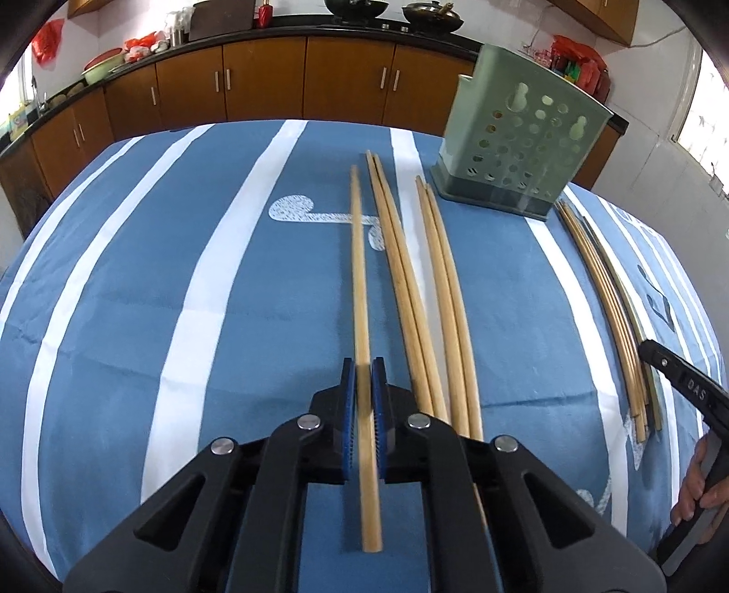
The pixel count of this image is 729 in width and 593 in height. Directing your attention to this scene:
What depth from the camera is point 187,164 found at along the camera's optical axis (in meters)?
0.220

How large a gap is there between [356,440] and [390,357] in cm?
4.4

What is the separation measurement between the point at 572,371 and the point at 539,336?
3.5cm

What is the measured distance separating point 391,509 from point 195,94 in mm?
1517

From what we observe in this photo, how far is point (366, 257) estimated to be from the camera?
172 mm

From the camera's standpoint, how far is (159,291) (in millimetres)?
137

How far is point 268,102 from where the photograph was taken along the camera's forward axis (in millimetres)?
1004

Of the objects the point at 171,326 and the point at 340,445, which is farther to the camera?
the point at 171,326

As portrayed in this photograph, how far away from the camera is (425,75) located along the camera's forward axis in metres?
0.940

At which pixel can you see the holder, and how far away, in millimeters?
[520, 137], 170 millimeters

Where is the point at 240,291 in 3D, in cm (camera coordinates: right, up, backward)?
(-6.8, 0.3, -14.6)

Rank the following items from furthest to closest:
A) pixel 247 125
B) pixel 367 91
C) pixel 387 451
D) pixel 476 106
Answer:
pixel 367 91 → pixel 247 125 → pixel 476 106 → pixel 387 451

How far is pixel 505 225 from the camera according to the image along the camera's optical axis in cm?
22.0

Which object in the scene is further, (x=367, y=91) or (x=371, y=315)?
(x=367, y=91)

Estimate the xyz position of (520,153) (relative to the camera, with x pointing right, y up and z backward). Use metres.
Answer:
(0.130, 0.118, -0.184)

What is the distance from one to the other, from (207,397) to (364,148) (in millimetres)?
263

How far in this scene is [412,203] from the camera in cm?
21.5

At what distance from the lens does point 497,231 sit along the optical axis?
0.211 m
